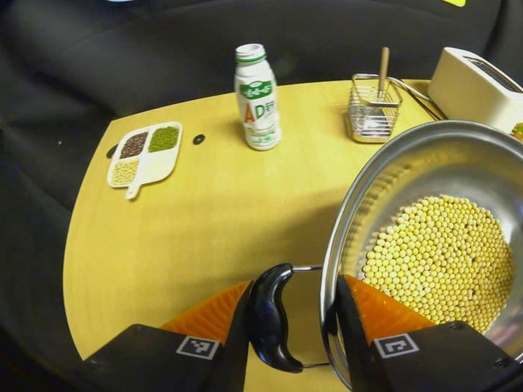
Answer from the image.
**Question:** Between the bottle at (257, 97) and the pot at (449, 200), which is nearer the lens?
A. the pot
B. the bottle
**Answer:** A.

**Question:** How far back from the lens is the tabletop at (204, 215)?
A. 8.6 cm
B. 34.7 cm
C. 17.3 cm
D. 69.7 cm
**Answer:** B.

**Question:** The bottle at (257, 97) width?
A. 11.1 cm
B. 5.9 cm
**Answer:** B.

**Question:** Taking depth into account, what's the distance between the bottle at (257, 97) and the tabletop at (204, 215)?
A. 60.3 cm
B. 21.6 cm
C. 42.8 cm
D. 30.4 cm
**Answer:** B.

